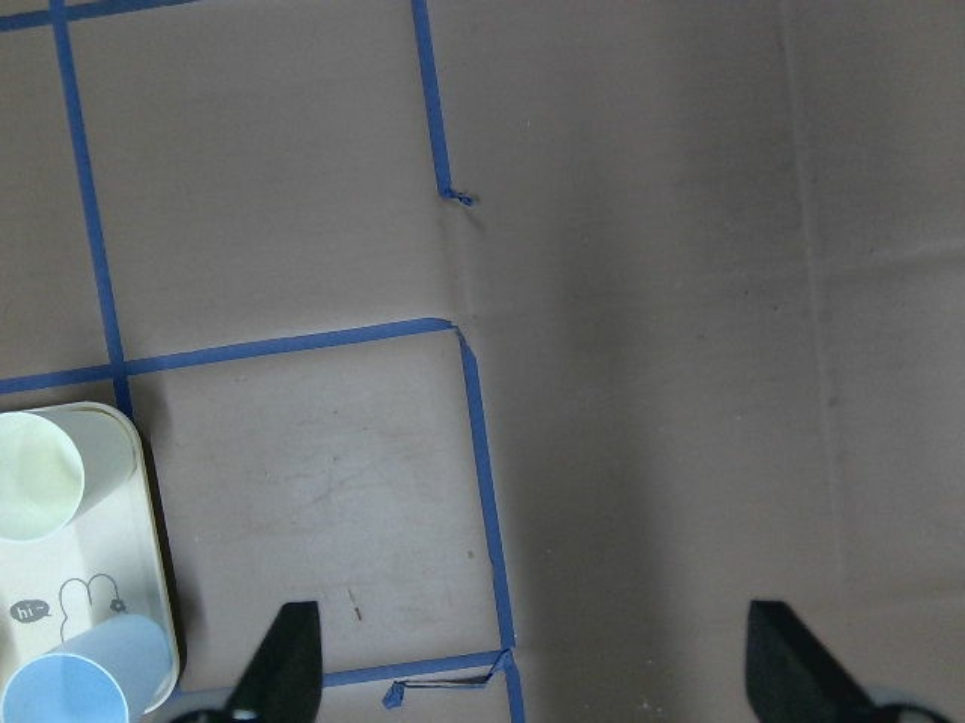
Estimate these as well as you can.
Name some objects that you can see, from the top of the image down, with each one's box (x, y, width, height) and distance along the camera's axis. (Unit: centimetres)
white tray: [0, 402, 179, 310]; 48.9 cm
light blue cup: [0, 615, 172, 108]; 41.3 cm

